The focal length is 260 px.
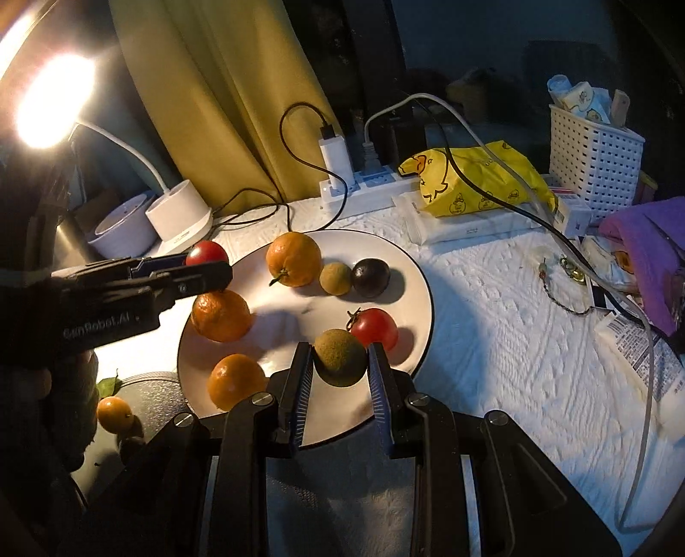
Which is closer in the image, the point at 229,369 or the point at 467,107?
the point at 229,369

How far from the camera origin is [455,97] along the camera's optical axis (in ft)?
1.036

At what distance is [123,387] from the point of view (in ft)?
0.562

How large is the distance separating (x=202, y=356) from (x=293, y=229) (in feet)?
0.602

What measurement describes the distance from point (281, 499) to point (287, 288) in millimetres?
160

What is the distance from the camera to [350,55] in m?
0.259

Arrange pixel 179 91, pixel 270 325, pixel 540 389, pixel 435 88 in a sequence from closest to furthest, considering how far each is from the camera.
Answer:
pixel 540 389 → pixel 270 325 → pixel 179 91 → pixel 435 88

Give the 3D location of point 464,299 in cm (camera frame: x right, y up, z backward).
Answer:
(9.0, -1.4, -17.4)

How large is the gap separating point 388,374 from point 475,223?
6.74 inches

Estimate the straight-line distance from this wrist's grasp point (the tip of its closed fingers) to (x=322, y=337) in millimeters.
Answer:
17

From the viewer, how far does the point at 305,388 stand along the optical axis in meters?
0.096

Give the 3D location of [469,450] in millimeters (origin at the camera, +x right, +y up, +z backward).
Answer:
(40, -52, -61)

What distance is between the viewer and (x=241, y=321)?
179mm

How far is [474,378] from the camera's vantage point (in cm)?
13.1

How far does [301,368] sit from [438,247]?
0.553 ft

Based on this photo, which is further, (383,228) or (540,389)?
(383,228)

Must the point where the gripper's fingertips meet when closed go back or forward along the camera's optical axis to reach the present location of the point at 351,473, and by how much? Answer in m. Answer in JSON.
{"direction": "back", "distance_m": 0.020}

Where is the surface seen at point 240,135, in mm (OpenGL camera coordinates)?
(-130, 191, -292)

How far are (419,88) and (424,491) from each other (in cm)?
41.1

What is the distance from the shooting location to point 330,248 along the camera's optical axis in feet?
0.725

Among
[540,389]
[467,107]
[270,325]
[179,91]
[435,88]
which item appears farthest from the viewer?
[467,107]

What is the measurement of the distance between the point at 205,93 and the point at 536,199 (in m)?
0.364

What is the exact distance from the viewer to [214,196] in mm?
369

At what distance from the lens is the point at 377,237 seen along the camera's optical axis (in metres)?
0.200

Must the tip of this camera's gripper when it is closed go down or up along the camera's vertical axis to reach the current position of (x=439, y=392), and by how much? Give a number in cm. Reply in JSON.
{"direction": "down", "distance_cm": 2.7}

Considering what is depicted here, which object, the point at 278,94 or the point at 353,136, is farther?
the point at 353,136

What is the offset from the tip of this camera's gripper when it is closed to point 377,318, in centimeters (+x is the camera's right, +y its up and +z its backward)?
(2.0, 1.5, -1.5)
